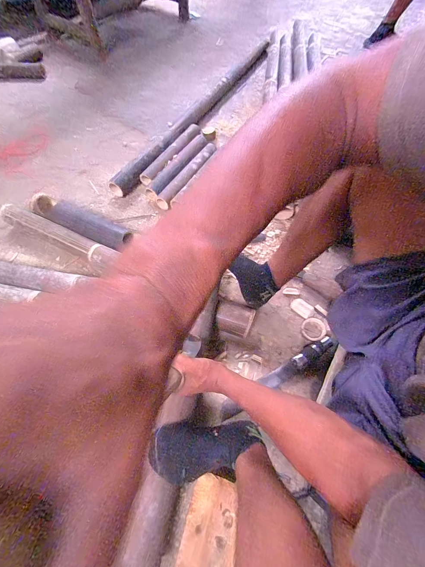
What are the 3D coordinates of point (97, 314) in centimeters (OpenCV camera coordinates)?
(-32.7, 9.0, 70.6)

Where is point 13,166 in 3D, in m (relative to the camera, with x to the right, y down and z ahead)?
(-0.787, -0.462, 0.971)

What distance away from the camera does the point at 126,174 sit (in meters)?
0.903

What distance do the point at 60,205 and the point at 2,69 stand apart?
3.676 ft

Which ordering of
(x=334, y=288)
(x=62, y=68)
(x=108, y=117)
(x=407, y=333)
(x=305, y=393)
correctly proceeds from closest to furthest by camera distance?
(x=407, y=333) → (x=305, y=393) → (x=334, y=288) → (x=108, y=117) → (x=62, y=68)

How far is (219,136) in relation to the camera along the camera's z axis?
1109 mm

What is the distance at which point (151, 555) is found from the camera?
45.1 centimetres

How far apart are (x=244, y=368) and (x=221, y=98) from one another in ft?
4.136

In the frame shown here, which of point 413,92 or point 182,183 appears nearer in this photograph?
point 413,92

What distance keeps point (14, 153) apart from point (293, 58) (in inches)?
60.38

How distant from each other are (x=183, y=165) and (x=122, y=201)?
10.60 inches

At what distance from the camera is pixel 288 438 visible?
338mm

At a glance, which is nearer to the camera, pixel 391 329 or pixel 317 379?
pixel 391 329

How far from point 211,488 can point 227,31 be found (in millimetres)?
2422

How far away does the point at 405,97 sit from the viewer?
0.164 metres

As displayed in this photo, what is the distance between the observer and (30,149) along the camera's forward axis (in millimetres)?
1004

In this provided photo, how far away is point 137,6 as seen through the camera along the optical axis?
1540mm

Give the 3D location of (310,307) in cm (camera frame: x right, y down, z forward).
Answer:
(27.7, 6.9, 71.0)

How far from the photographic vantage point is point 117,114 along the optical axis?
3.899 ft

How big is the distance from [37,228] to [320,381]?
901 millimetres

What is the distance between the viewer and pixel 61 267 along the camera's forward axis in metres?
0.771

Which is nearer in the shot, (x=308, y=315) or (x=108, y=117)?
(x=308, y=315)

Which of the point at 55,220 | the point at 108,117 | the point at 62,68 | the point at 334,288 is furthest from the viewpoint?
the point at 62,68
